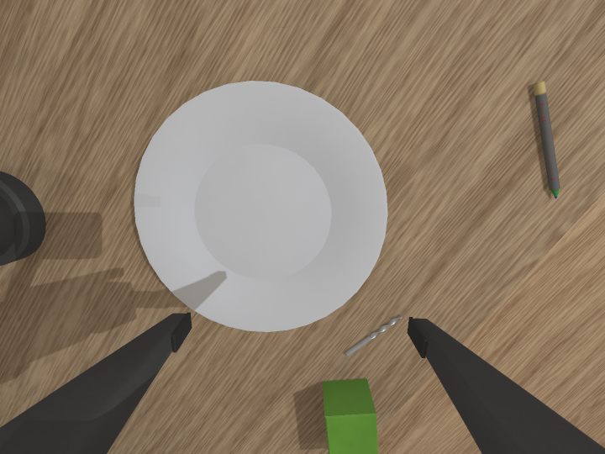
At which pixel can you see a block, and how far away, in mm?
[349, 417], 268 mm

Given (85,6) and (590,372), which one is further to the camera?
(590,372)

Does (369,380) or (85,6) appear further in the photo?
(369,380)

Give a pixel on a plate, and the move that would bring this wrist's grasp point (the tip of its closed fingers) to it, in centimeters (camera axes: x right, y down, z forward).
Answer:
(260, 206), offset (-3.8, -5.5, 16.0)

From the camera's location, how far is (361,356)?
12.07 inches

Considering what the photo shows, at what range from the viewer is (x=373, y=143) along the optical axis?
259 mm

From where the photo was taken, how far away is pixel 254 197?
268 mm

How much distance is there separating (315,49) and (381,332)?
27.5 cm

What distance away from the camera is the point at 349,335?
30.1 cm

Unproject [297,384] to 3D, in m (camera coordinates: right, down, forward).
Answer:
(-0.005, 0.173, 0.316)

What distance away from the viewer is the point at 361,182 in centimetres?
25.2

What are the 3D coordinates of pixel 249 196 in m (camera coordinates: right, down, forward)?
(-0.049, -0.028, 0.268)

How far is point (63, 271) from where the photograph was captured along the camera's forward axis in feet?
0.959

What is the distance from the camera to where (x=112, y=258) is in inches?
11.35

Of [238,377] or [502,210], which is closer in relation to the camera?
[502,210]

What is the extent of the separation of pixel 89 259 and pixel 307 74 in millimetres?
275

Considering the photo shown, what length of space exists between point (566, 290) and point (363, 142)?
1084 mm

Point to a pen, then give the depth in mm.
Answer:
[547, 137], 248 mm

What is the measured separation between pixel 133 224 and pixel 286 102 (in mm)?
187

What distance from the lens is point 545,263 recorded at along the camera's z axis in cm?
90.6
